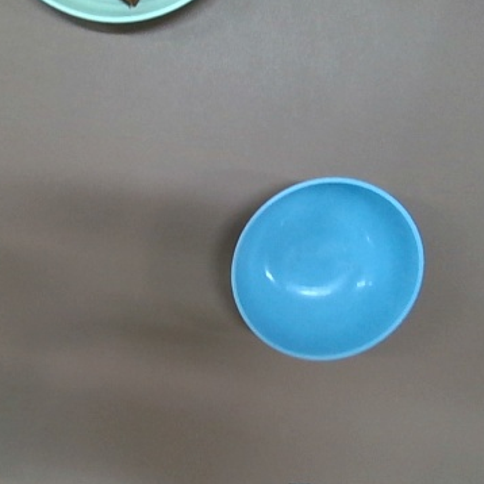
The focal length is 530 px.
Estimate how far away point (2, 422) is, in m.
0.498
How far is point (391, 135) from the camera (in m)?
0.388
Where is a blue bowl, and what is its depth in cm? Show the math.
Position in the image: (330, 257)
Endpoints: (233, 269), (423, 269)
Span in the image = 423 − 233 = 190 px
Physical span ≈ 13.4 cm
Depth = focal length × physical span ÷ span in the image = 530 × 13.4 ÷ 190 = 37.4 cm
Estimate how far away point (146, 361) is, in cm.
46.6
